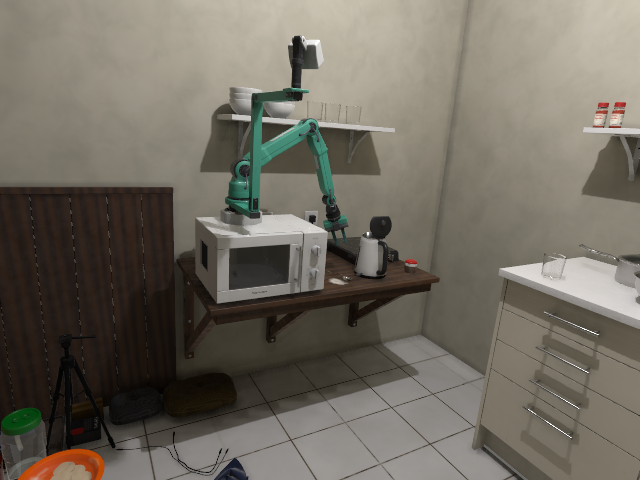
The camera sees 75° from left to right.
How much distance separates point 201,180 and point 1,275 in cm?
92.3

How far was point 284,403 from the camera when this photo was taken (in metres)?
2.21

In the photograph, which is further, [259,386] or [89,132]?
[259,386]

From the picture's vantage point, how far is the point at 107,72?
1.74 meters

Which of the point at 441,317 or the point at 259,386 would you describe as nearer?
the point at 259,386

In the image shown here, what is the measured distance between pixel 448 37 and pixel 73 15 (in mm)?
2014

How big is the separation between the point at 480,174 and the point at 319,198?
1.02 m

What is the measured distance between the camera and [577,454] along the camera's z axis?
1.54 meters

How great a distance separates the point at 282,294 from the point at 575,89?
1.73 meters

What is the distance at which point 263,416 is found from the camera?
6.880ft

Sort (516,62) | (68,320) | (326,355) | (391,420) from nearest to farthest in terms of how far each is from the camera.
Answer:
1. (68,320)
2. (391,420)
3. (516,62)
4. (326,355)

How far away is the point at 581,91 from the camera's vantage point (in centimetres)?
200.0

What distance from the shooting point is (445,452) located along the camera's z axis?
1.94 m

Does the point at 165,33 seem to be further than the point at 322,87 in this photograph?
No

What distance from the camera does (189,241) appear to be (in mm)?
2088

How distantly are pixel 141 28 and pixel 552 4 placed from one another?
1.99m

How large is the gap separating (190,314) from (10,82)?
124.8 centimetres

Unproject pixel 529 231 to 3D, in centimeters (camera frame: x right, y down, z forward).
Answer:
(115.6, -4.7, 228.2)

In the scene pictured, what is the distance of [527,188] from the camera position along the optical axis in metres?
2.28

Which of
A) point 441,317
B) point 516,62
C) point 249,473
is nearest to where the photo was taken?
point 249,473

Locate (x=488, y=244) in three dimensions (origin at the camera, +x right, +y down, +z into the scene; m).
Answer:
(1.028, 0.027, 2.524)

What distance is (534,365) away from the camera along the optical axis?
1669 mm

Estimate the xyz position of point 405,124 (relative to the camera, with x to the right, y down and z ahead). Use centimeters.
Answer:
(52.7, -71.2, 255.0)
